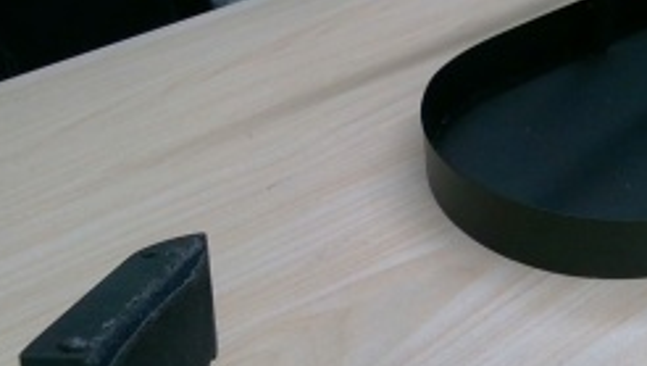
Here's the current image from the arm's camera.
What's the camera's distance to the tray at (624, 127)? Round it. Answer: 26 cm
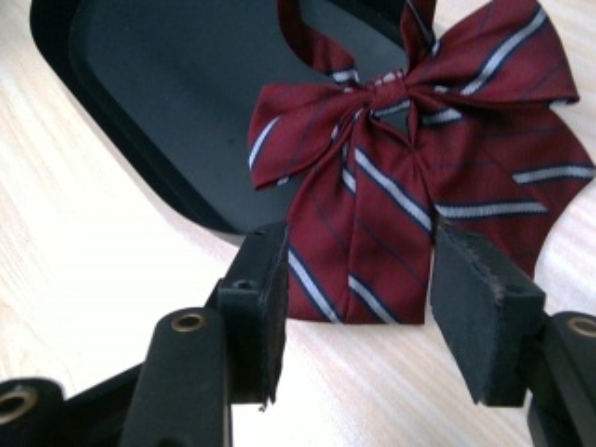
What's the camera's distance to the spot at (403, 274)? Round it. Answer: 16 cm
